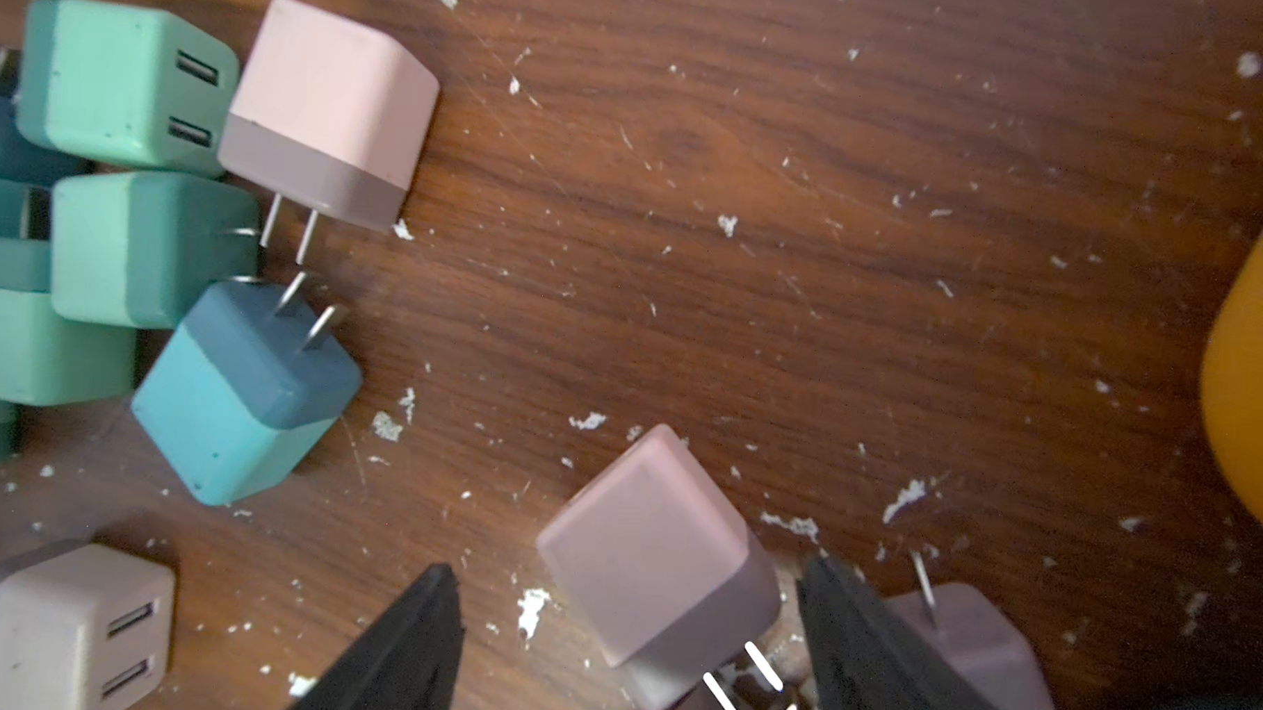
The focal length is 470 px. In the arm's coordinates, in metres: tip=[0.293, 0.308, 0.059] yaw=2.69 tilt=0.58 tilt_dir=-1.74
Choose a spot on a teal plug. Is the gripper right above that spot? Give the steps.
Teal plug: at (130, 80)
Where the gripper would land: (630, 563)
Gap right in the image ≈ -0.151 m
Gap up in the image ≈ 0.122 m
Image right, in the arm's axes = (cos(yaw), sin(yaw)) = (cos(2.69), sin(2.69)) = (-0.900, 0.436)
Image up, in the arm's axes = (-sin(yaw), cos(yaw)) = (-0.436, -0.900)
Move = gap right * image right + gap up * image up = -0.151 * (-0.900, 0.436) + 0.122 * (-0.436, -0.900) = (0.083, -0.176) m
Target = tip + move = (0.293, 0.308) + (0.083, -0.176) = (0.376, 0.132) m
Length of the move = sqrt(0.083^2 + (-0.176)^2) = 0.195 m
Lined up (within 0.02 m)? 0.195 >= 0.02, so no
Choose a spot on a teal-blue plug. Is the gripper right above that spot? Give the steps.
Teal-blue plug: at (250, 383)
Where the gripper would land: (630, 563)
Gap right in the image ≈ -0.107 m
Gap up in the image ≈ 0.037 m
Image right, in the arm's axes = (cos(yaw), sin(yaw)) = (cos(2.69), sin(2.69)) = (-0.900, 0.436)
Image up, in the arm's axes = (-sin(yaw), cos(yaw)) = (-0.436, -0.900)
Move = gap right * image right + gap up * image up = -0.107 * (-0.900, 0.436) + 0.037 * (-0.436, -0.900) = (0.080, -0.080) m
Target = tip + move = (0.293, 0.308) + (0.080, -0.080) = (0.373, 0.228) m
Length of the move = sqrt(0.080^2 + (-0.080)^2) = 0.113 m
Lined up (within 0.02 m)? 0.113 >= 0.02, so no
